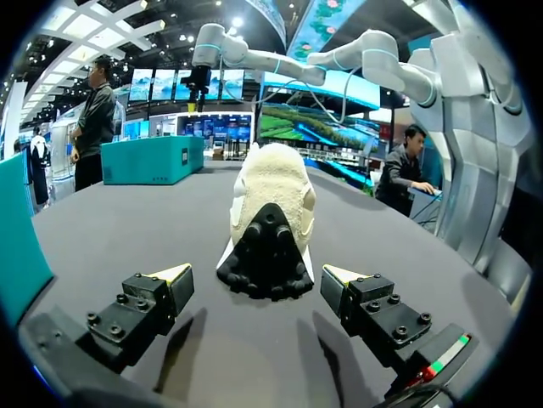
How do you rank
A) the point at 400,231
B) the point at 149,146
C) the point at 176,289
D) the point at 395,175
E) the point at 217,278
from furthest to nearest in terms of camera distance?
the point at 395,175 > the point at 149,146 > the point at 400,231 > the point at 217,278 > the point at 176,289

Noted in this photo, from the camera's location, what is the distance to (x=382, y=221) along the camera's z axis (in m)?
0.316

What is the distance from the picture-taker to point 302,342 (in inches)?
3.83

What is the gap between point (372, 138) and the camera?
2308 millimetres

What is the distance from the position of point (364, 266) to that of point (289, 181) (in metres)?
0.148

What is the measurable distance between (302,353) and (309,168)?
938 mm

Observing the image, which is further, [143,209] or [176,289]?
[143,209]

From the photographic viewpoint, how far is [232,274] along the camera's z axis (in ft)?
0.471

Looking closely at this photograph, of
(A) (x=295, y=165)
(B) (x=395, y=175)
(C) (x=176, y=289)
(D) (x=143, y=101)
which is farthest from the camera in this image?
(D) (x=143, y=101)

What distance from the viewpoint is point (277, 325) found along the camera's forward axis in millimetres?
113

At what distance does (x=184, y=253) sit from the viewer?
0.619 ft

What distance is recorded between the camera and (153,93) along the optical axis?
13.301ft

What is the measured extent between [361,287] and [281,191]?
80mm

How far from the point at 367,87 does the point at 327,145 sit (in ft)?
4.411

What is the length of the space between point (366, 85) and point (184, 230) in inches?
131.35

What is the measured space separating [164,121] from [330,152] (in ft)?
16.337

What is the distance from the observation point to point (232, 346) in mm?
92

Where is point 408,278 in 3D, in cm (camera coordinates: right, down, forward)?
(17.2, 9.0, 15.1)

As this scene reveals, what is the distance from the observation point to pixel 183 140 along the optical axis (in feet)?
1.640

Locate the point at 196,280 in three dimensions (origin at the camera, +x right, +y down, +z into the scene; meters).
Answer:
(-0.066, 0.074, 0.151)

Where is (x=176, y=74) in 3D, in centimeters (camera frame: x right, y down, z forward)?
(-277.1, -400.6, 399.3)

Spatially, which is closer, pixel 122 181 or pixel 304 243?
pixel 304 243

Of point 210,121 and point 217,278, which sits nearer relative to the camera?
point 217,278
